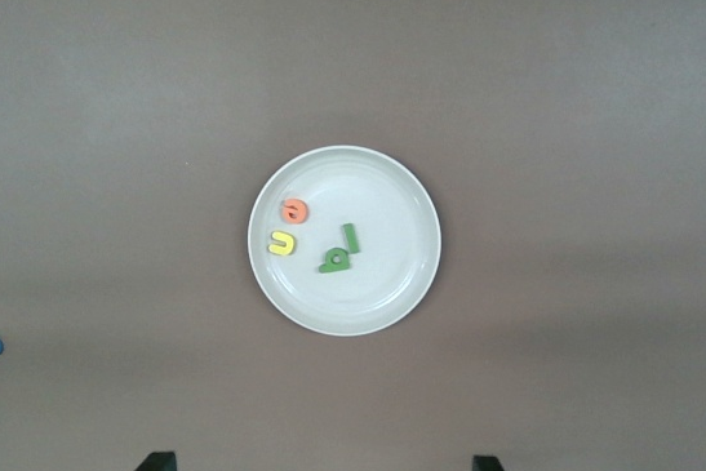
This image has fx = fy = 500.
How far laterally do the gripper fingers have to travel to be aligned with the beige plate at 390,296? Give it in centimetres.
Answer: Right: 4.5 cm.
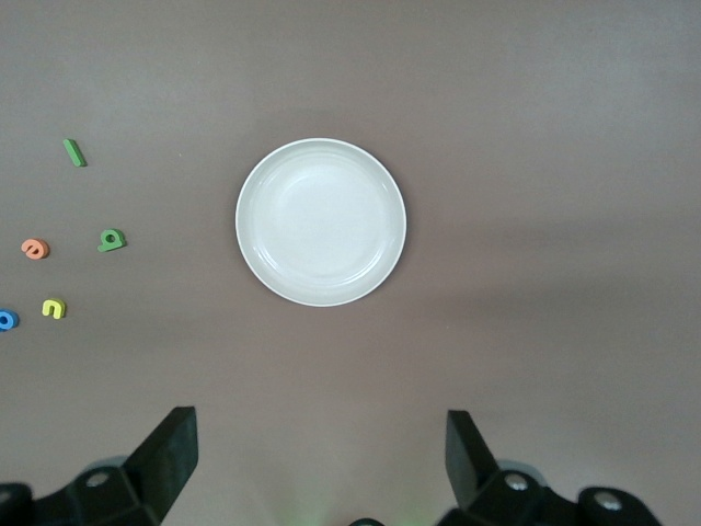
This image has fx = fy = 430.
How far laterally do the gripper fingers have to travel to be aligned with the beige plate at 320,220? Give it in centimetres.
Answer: Left: 2.6 cm.
